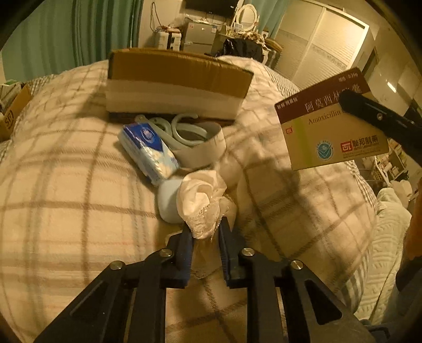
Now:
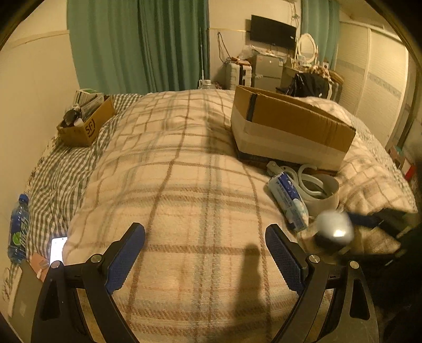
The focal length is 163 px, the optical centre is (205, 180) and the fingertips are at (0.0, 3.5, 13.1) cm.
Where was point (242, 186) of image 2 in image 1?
[86, 143]
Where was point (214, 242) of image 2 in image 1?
[40, 197]
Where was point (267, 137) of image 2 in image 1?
[129, 91]
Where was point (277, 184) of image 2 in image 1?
[123, 135]
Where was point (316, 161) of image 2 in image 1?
[199, 109]
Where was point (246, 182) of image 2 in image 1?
[94, 139]
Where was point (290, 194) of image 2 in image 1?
[139, 143]
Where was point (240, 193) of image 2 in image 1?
[79, 149]
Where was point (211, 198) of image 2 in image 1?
[51, 157]
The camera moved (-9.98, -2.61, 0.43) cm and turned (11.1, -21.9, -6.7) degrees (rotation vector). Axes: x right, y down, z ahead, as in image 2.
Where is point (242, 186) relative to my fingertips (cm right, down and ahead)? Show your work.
Same point in image 1: (86, 143)
Lens distortion: too large to triangulate
Estimated depth ≈ 17.0 cm
Right of the camera ≈ 4.0 cm
Down from the camera ≈ 0.7 cm
Offset = (right, down, depth) − fingertips = (4.0, 0.7, 17.0) − (0.0, 3.5, 13.1) = (4.0, -2.8, 3.9) cm
Between the fingers? no
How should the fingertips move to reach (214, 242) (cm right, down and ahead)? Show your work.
Same point in image 1: (40, 197)
Lens distortion: too large to triangulate
Estimated depth ≈ 11.2 cm
Right of the camera ≈ 0.7 cm
Down from the camera ≈ 4.5 cm
Offset = (right, down, depth) − fingertips = (0.7, 4.5, 11.2) − (0.0, 3.5, 13.1) = (0.7, 1.0, -1.9) cm
Between the fingers? yes
